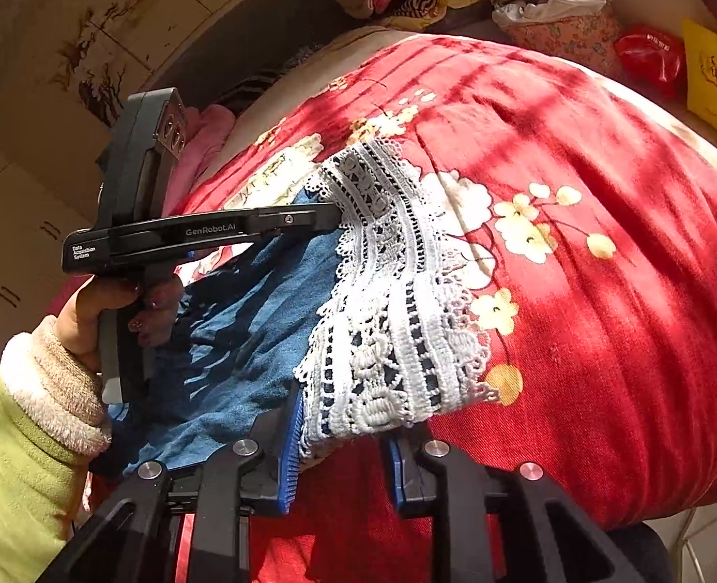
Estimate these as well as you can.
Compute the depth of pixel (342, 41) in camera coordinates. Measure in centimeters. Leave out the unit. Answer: 112.9
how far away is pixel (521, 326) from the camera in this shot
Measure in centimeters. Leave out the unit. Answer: 13.1
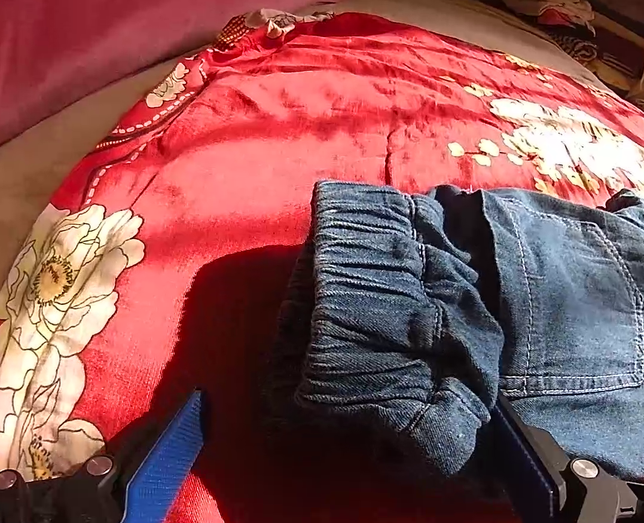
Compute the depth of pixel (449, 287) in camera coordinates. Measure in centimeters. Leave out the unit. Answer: 11.6
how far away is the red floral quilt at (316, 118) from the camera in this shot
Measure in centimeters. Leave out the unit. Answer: 27.3
